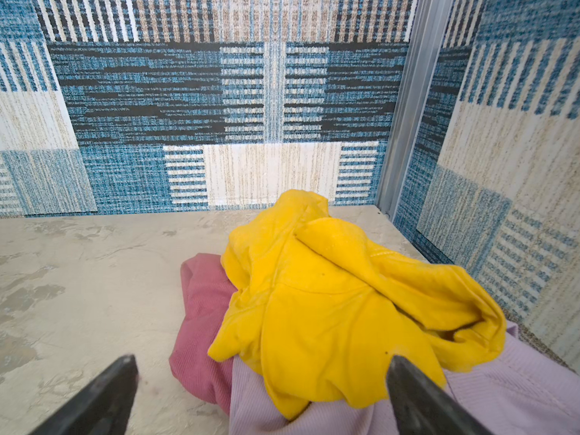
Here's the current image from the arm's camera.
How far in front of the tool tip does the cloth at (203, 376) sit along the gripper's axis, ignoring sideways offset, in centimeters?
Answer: Estimated 6.3 centimeters.
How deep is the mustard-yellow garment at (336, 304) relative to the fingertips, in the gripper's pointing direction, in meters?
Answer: Approximately 0.063 meters.
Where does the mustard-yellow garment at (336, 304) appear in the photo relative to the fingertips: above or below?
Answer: The mustard-yellow garment at (336, 304) appears above the fingertips in the photo.
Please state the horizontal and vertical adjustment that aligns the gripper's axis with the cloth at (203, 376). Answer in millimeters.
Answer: To center the cloth at (203, 376) on the tool axis, the gripper moves 42 millimeters to the left and 90 millimeters down.
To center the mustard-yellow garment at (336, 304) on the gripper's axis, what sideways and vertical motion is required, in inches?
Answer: Move the gripper 1.9 inches to the right and 1.1 inches down.
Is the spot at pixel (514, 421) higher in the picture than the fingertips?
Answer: No.
